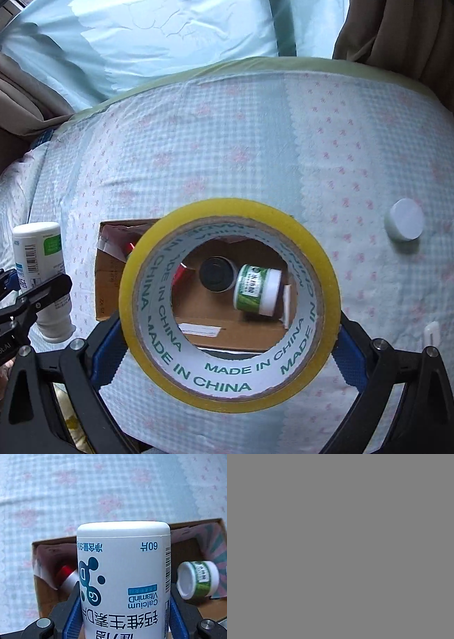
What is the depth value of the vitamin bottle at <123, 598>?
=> The camera sees the vitamin bottle at <123, 598> at a depth of 7.9 cm.
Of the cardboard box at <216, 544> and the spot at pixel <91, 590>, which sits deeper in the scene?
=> Between the cardboard box at <216, 544> and the spot at pixel <91, 590>, the more distant from the lens is the cardboard box at <216, 544>.
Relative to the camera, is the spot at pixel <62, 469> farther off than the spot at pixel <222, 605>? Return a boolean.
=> True
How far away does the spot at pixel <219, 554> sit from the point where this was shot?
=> The camera depth at the spot at pixel <219, 554> is 31.6 cm.
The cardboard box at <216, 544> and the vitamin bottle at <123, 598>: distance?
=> The distance separating the cardboard box at <216, 544> and the vitamin bottle at <123, 598> is roughly 30.6 cm.
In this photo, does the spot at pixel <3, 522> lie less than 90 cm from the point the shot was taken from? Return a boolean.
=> True
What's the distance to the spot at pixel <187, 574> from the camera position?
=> The camera sees the spot at pixel <187, 574> at a depth of 31.5 cm.
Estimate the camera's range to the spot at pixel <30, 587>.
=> By my estimate, the spot at pixel <30, 587> is 32.9 cm from the camera.
